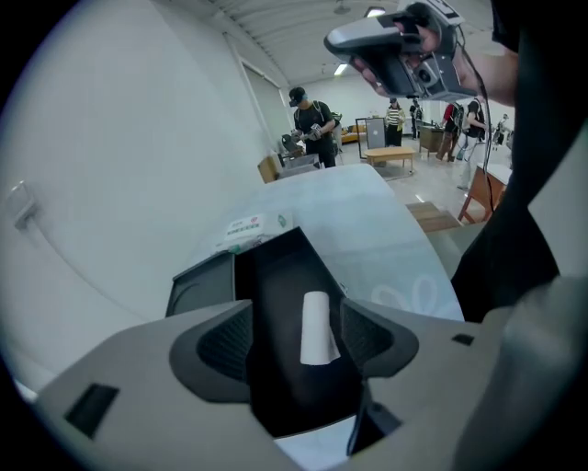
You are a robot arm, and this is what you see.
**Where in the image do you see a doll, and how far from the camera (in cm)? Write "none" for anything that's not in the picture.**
none

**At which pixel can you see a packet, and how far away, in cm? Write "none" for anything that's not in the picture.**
(x=249, y=229), 27.9 cm

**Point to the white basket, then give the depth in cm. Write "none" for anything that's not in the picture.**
none

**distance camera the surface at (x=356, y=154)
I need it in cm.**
329.1

